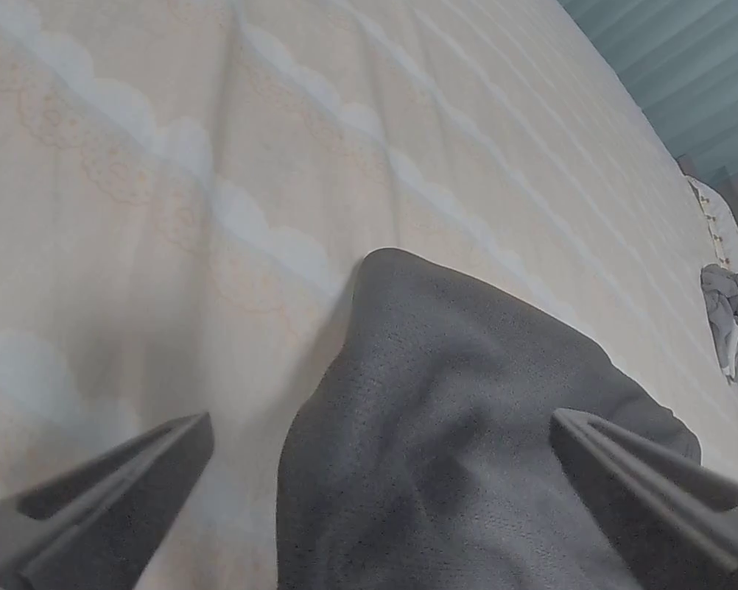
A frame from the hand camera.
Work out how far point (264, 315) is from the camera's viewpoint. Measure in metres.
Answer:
0.107
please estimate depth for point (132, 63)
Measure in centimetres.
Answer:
9.8
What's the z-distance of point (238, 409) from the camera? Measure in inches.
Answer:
3.8
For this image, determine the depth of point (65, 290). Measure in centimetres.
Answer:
7.7
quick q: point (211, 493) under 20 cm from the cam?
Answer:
yes
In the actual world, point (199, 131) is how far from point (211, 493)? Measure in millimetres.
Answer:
104
